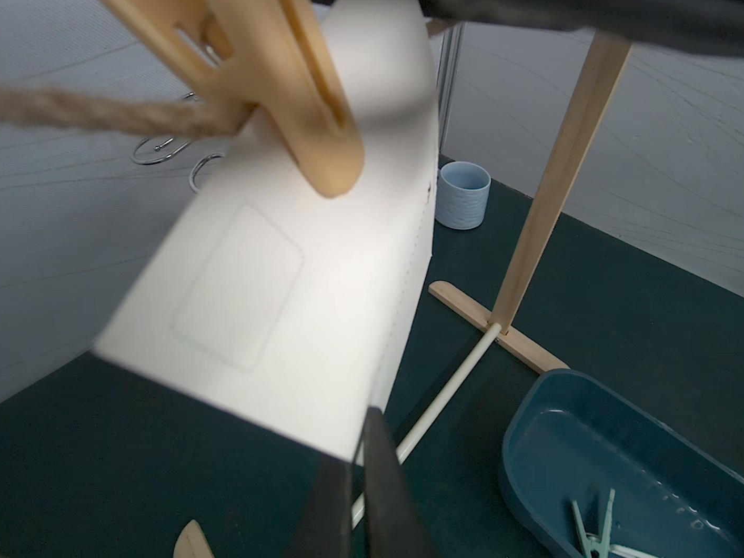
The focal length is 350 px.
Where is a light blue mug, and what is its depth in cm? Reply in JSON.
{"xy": [463, 180], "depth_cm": 68.5}
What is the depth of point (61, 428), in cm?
40.4
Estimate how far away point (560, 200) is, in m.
0.353
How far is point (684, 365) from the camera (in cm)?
47.3
